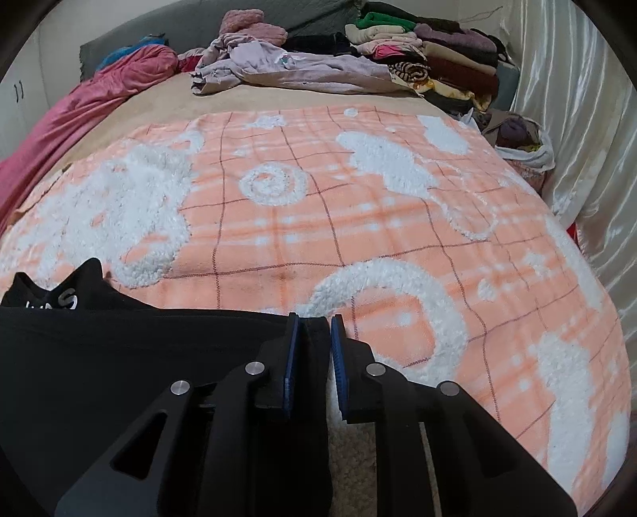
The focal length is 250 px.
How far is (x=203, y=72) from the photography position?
46.0 cm

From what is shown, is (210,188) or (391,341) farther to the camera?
(210,188)

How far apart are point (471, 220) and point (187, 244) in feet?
0.781

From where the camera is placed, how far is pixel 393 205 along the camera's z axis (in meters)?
0.191

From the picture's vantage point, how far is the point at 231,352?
0.108 meters

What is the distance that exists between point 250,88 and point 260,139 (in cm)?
34.7

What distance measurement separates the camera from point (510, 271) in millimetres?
156

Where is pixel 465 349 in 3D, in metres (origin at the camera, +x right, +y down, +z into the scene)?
(0.087, 0.052, 0.117)

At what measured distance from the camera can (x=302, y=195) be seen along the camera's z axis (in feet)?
0.641

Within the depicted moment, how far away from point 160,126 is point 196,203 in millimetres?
285

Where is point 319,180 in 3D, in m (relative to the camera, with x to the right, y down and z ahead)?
(0.003, -0.072, 0.209)

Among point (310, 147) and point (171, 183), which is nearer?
point (171, 183)

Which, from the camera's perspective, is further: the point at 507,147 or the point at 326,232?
the point at 507,147

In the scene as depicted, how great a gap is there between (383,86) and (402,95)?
6.6 centimetres

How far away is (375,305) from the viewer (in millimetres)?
135

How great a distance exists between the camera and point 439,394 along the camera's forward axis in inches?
2.40

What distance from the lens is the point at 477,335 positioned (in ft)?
0.403
